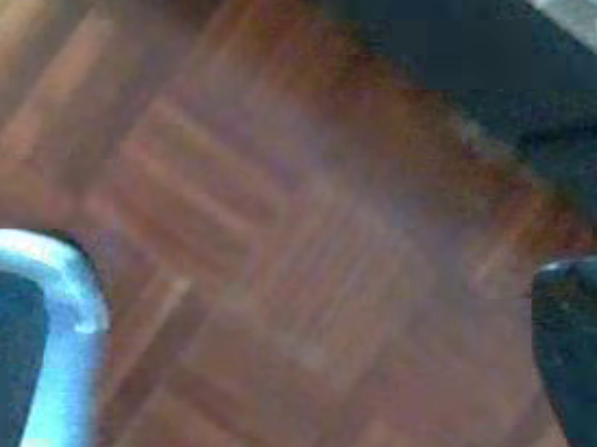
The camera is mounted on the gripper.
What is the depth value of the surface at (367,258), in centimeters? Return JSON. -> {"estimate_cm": 68.9}
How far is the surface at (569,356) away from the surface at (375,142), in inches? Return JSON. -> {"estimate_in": 23.5}
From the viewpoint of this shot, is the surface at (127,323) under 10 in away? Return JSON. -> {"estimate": false}
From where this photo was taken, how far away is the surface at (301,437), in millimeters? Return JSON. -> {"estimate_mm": 686}
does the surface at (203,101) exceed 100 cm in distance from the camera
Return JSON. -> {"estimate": false}
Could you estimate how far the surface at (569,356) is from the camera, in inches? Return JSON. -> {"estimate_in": 3.8}
